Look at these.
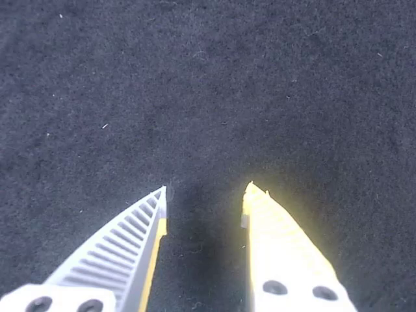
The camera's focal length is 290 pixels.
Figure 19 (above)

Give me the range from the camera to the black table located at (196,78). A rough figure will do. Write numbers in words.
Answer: fifteen centimetres
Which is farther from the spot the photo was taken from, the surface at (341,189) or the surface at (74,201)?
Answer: the surface at (341,189)
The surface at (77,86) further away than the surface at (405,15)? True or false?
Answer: false
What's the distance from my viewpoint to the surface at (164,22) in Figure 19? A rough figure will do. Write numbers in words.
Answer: fifteen centimetres
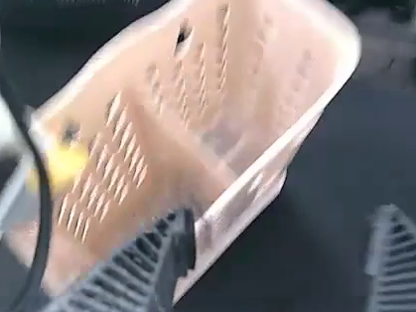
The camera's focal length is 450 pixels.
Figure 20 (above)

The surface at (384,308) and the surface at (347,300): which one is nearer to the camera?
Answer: the surface at (384,308)
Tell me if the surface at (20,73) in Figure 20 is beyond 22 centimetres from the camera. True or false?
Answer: true
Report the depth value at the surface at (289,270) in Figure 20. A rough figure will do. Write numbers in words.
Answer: thirty centimetres
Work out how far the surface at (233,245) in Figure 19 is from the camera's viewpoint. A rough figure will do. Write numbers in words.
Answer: sixteen centimetres
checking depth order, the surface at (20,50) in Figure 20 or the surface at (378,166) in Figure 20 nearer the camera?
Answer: the surface at (378,166) in Figure 20
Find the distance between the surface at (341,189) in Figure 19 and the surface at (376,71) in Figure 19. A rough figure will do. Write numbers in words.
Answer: seven centimetres
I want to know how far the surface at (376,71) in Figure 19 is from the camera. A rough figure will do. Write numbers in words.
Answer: seventeen centimetres
